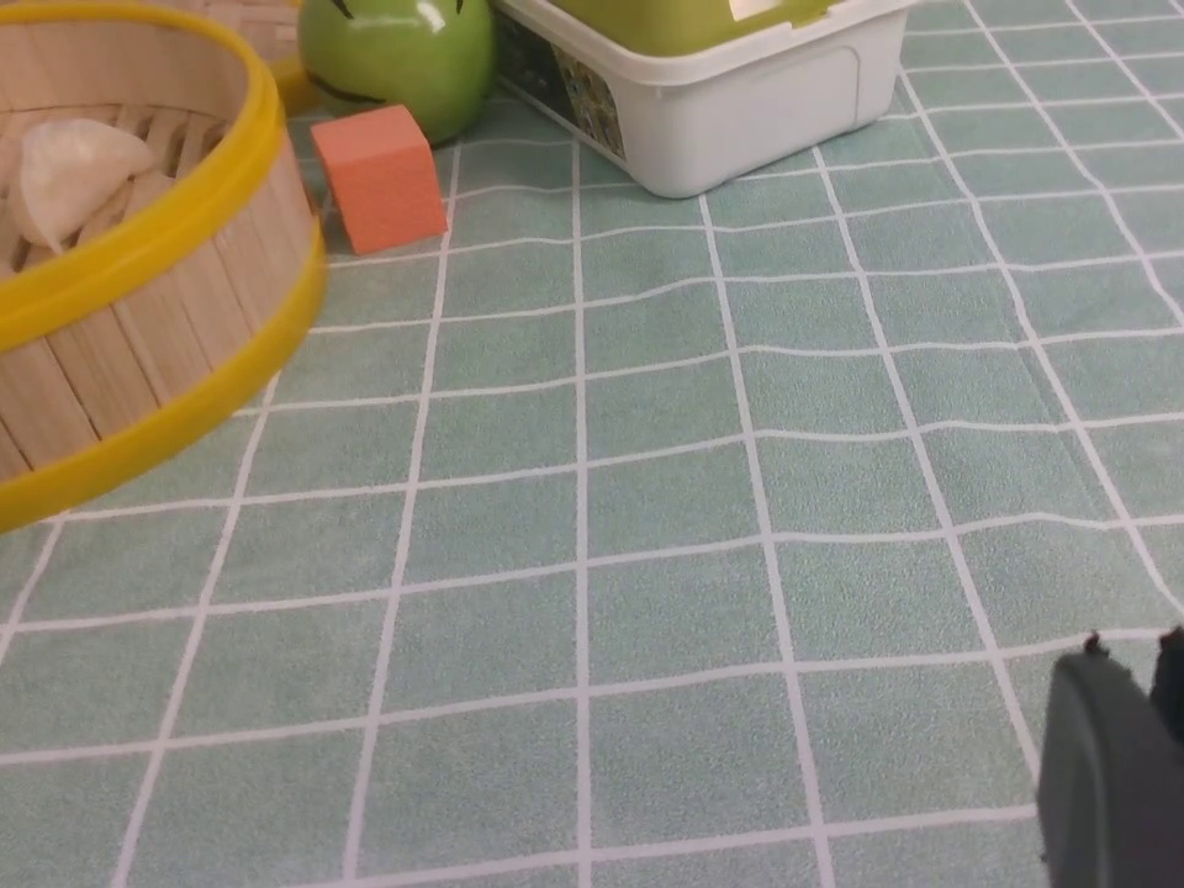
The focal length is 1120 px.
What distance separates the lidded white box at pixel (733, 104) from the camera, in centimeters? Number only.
39.0
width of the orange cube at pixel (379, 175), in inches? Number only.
1.4
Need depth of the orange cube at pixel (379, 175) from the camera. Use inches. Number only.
15.0
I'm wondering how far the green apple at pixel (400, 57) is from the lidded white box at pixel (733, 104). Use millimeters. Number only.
122
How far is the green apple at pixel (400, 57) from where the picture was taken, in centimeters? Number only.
40.3
